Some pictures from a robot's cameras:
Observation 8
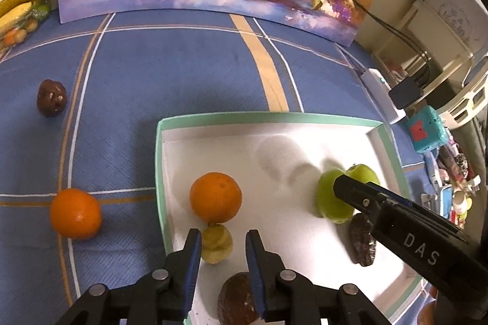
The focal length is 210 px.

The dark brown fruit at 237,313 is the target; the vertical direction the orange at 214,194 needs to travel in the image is down.
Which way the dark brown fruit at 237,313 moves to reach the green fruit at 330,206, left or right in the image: right.
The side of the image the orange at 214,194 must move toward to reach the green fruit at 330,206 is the right.
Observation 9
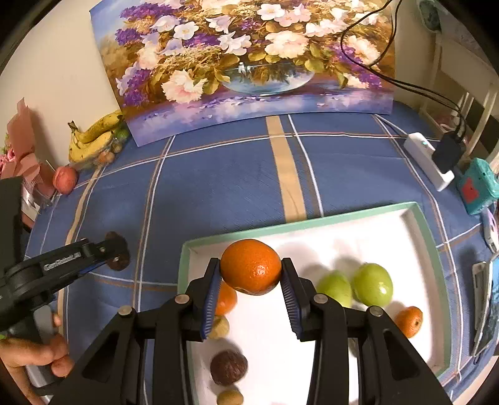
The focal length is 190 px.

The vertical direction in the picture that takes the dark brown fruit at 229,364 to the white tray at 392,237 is up.
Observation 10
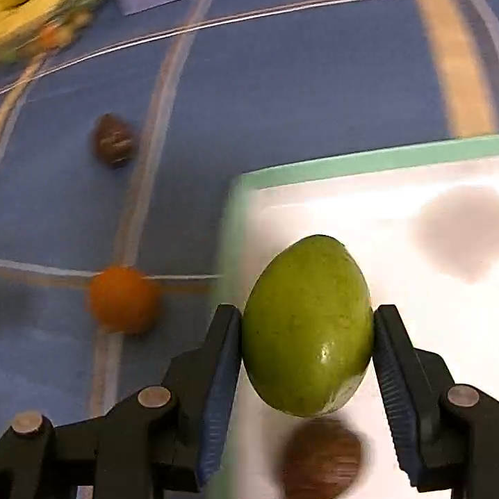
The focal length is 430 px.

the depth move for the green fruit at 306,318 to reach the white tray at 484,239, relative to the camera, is farther
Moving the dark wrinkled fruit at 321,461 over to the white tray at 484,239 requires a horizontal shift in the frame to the right.
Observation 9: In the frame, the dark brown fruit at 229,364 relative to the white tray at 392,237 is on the left.
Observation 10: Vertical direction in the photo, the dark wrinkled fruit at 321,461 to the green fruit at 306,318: up.
